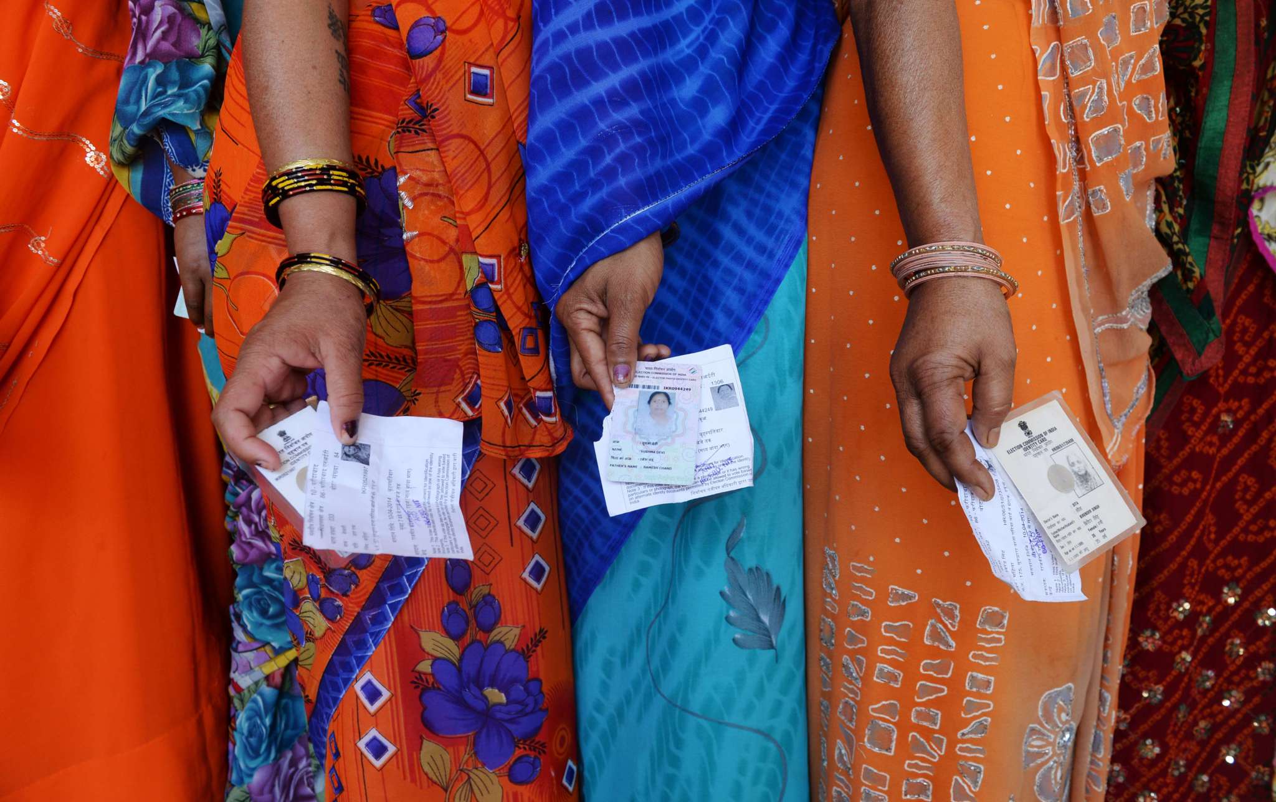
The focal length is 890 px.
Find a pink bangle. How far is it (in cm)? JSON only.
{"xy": [949, 264], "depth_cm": 50.1}
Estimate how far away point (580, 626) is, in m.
0.666
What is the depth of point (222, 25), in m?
0.695
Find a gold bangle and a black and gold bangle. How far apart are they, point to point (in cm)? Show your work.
Gold bangle: pixel (964, 272), depth: about 50.1 cm
Black and gold bangle: pixel (310, 183), depth: about 53.3 cm
Offset in the image plane: about 38.6 cm
Depth offset = 53.3 - 50.1 = 3.2 cm
Straight-line distance = sqrt(offset in the image plane^2 + depth offset^2) = sqrt(38.6^2 + 3.2^2) = 38.7 cm
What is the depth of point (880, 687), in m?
0.600
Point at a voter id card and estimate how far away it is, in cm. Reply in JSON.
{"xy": [1065, 481], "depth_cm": 50.0}
